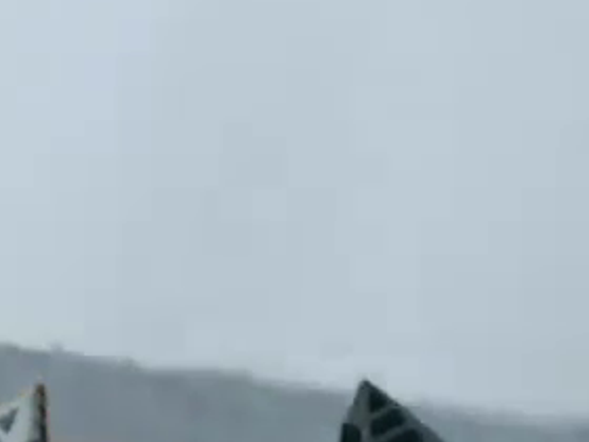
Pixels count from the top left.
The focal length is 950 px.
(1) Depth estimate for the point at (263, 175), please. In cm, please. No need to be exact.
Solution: 53
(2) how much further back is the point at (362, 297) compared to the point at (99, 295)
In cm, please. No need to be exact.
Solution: 8
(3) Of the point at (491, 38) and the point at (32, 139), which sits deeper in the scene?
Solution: point at (491, 38)
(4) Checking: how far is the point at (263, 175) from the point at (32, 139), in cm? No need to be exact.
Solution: 13
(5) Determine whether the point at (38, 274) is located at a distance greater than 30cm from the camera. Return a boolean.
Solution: True
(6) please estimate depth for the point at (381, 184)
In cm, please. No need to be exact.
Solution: 57
